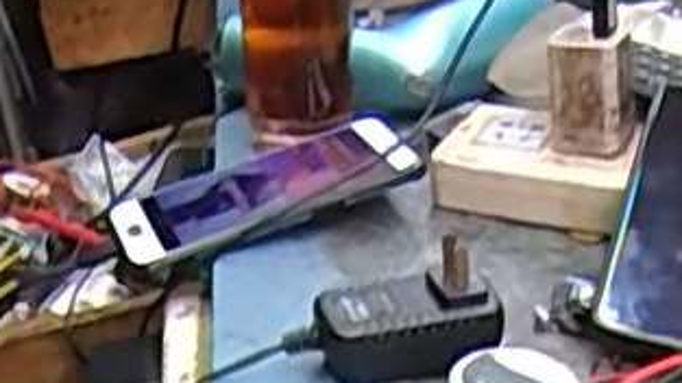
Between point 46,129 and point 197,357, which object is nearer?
point 197,357

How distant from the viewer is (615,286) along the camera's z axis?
0.576m

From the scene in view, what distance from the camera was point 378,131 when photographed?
2.361ft

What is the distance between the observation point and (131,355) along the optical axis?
649 millimetres

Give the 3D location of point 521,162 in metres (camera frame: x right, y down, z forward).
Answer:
(0.090, -0.015, 0.675)

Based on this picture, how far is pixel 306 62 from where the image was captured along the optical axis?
0.768m

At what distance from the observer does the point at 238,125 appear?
0.794 metres

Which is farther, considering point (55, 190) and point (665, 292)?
point (55, 190)

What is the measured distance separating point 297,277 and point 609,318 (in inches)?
5.84

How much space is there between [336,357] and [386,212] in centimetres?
15.4

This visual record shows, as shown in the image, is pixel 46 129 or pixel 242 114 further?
pixel 46 129

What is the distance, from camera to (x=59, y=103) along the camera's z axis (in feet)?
6.854

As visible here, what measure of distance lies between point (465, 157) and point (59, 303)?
0.307m

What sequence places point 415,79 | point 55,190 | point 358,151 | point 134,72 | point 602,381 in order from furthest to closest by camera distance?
point 134,72 > point 55,190 > point 415,79 > point 358,151 > point 602,381

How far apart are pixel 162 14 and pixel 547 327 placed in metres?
1.030

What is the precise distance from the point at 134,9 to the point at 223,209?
89.7cm

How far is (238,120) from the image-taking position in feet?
2.598

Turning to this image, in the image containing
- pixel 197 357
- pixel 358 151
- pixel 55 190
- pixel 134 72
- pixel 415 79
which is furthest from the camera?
pixel 134 72

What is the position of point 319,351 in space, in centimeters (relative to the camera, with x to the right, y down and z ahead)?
(-0.9, 6.5, 55.2)

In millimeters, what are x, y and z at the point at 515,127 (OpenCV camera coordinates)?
(90, -33, 697)

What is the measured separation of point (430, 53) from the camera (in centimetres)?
78.6

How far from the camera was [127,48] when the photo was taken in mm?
1529

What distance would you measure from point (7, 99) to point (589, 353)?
1593mm
